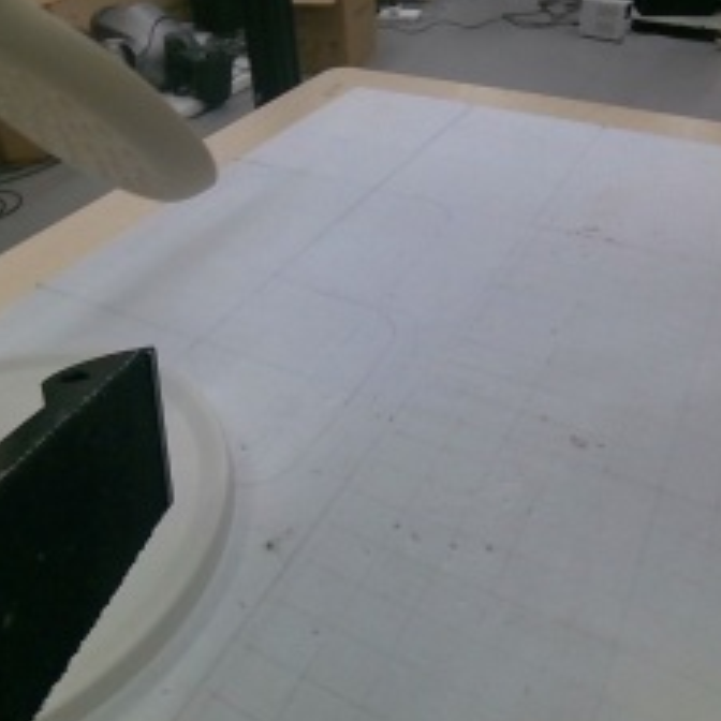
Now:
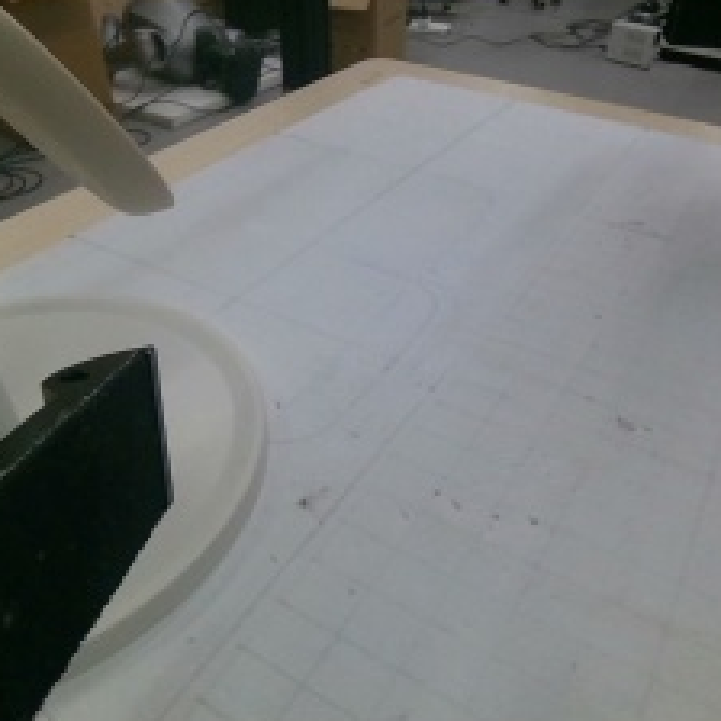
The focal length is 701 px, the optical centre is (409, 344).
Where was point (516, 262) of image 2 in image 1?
[474, 280]
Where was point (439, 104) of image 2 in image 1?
[398, 115]
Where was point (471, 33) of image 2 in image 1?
[442, 18]
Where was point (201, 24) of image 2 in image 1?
[168, 30]
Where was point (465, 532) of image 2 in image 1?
[424, 564]
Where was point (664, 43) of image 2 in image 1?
[636, 14]
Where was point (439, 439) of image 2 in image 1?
[399, 471]
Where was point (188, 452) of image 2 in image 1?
hidden
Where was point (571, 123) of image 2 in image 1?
[529, 127]
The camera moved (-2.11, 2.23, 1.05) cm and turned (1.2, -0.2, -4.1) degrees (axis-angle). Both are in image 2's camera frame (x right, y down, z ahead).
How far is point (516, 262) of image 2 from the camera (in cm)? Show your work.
In image 1: (474, 280)
Lens distortion: small
Without the rotation = (474, 280) rotated by (-1.2, 0.2, 4.1) degrees = (480, 300)
Parallax in y = 300 - 262 = 38 px
Pixels from centre = 300 - 344 = -44 px
Depth = (focal length * move down - pixels from centre * move ahead) / parallax = (701 * 2.23 - (-44) * 1.05) / 38 = (1563.23 - (-46.2)) / 38 = 1609.43 / 38 = 42.4 cm
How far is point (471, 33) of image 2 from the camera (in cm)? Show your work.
In image 1: (442, 18)
Lens distortion: small
Without the rotation = (442, 18) rotated by (-1.2, 0.2, 4.1) degrees = (467, 39)
Parallax in y = 39 - 33 = 6 px, too small to triangulate
Depth ~ 335.8 cm
